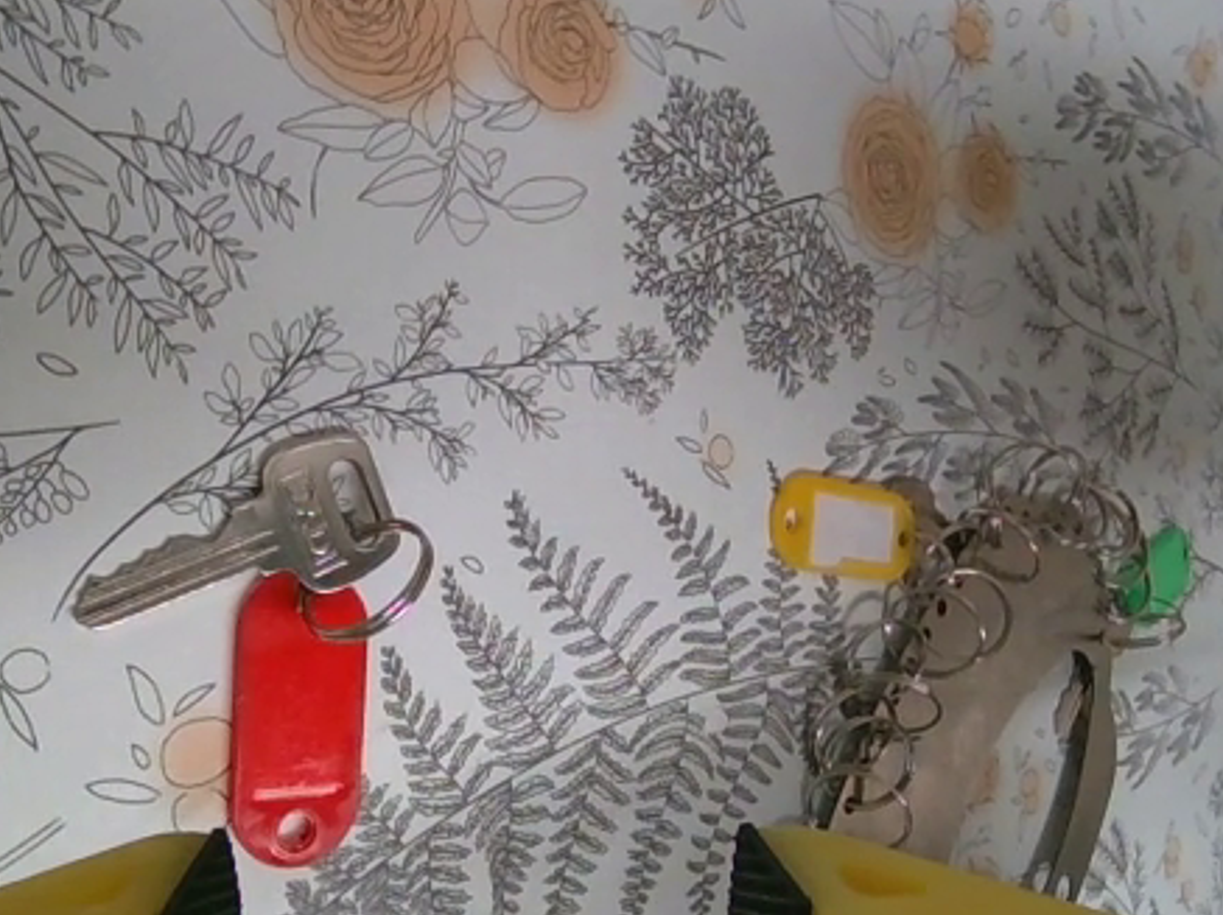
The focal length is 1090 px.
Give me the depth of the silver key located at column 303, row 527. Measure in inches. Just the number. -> 7.0
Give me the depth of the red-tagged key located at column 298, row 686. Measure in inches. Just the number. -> 6.9
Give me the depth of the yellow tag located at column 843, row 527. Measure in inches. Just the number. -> 10.1
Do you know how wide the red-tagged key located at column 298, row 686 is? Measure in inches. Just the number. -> 0.8
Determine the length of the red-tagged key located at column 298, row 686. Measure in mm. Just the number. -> 40
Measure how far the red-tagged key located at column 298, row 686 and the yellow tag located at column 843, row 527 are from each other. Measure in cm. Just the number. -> 14.2
